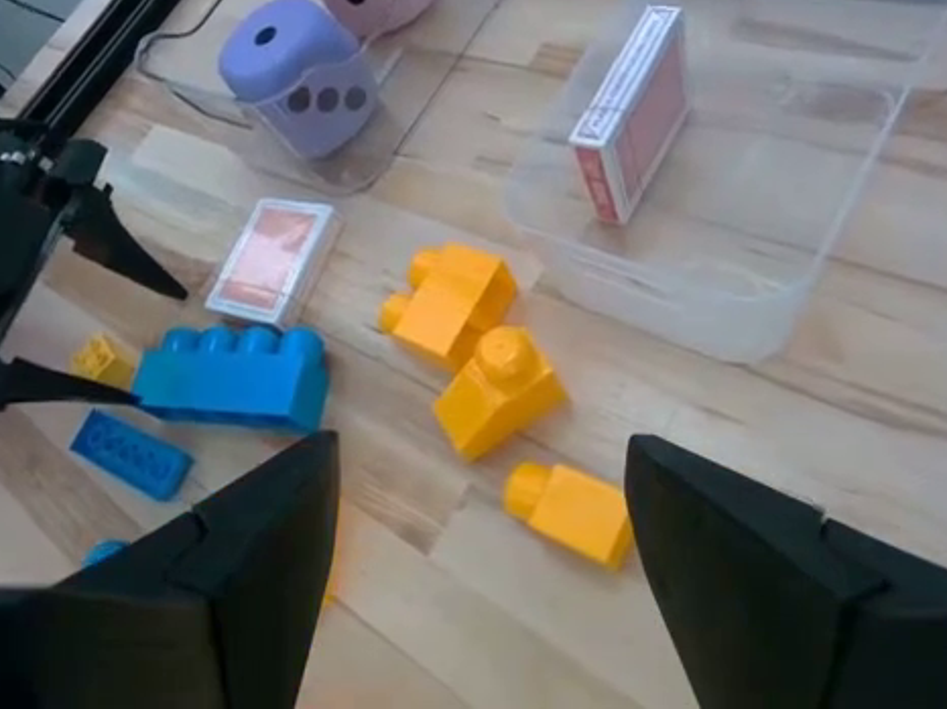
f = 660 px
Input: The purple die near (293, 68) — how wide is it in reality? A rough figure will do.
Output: About 105 millimetres.
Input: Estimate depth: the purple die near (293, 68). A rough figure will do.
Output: The depth is 424 millimetres.
